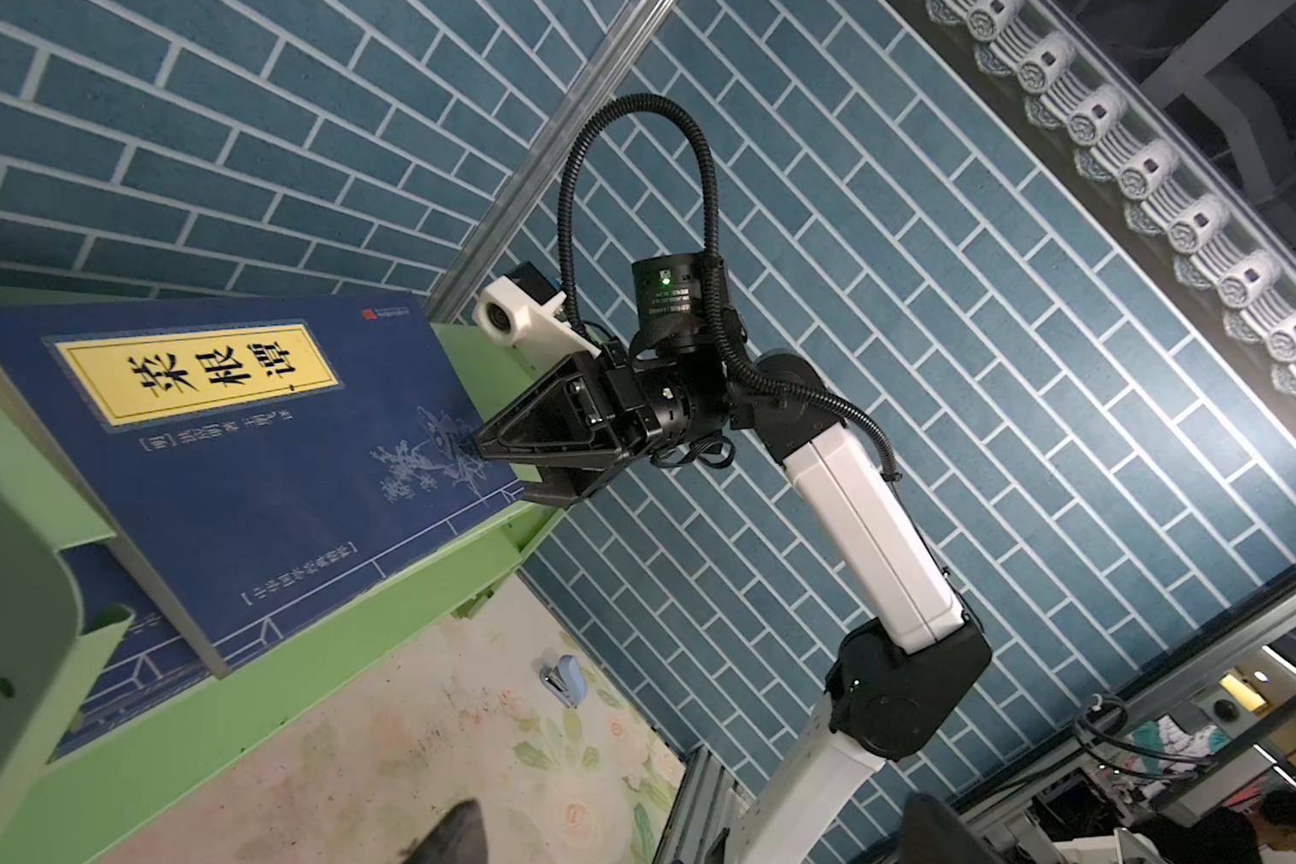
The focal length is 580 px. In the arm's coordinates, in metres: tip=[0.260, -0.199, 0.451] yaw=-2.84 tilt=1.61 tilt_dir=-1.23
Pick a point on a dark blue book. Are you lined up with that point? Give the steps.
Dark blue book: at (263, 432)
Where the gripper would land if lowered straight down: below the picture
Error right in the picture ≈ -0.138 m
Error up in the picture ≈ 0.170 m
Picture right, in the arm's axes = (cos(yaw), sin(yaw)) = (cos(-2.84), sin(-2.84)) = (-0.955, -0.297)
Picture up, in the arm's axes = (-sin(yaw), cos(yaw)) = (0.297, -0.955)
Move = error right * picture right + error up * picture up = -0.138 * (-0.955, -0.297) + 0.170 * (0.297, -0.955) = (0.182, -0.121) m
Goal = tip + move = (0.260, -0.199) + (0.182, -0.121) = (0.442, -0.320) m
Length of the move = sqrt(0.182^2 + (-0.121)^2) = 0.219 m
Lined up (within 0.02 m)? 0.219 >= 0.02, so no
